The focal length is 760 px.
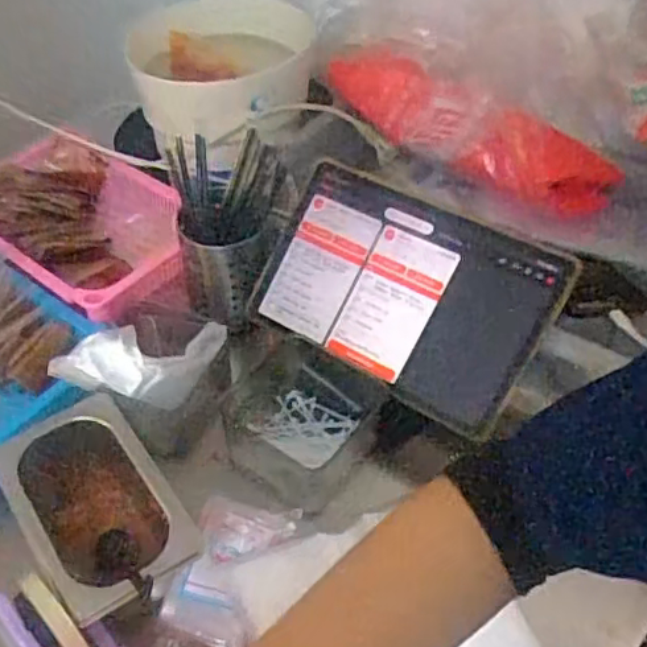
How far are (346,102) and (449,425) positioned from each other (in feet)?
1.29

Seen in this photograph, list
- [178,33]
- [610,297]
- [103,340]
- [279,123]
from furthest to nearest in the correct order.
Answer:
1. [178,33]
2. [279,123]
3. [610,297]
4. [103,340]

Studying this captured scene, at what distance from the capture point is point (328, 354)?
2.273ft

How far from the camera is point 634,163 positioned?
0.78 m

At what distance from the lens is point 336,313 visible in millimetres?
695

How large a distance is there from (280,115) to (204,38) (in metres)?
0.22

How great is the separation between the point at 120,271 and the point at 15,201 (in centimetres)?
16.3

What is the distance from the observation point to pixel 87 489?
0.64 m

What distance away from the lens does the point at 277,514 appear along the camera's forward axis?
24.92 inches

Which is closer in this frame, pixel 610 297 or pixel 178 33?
pixel 610 297

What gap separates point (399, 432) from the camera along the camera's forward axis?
0.67 metres

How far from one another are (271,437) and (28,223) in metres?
0.39

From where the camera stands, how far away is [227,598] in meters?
0.58

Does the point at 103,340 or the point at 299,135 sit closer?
the point at 103,340

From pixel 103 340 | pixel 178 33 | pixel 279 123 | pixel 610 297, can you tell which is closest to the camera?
pixel 103 340

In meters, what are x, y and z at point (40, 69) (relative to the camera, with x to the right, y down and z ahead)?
(-0.412, -0.369, 1.086)

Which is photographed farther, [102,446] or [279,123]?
[279,123]

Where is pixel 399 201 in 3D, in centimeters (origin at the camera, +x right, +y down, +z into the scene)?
(6.3, -10.5, 68.6)

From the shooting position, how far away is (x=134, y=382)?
633mm

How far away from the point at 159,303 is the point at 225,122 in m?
0.25

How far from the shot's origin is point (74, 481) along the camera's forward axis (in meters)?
0.63

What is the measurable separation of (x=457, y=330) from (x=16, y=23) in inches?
29.08

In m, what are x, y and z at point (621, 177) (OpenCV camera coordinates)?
(0.265, -0.130, 0.742)
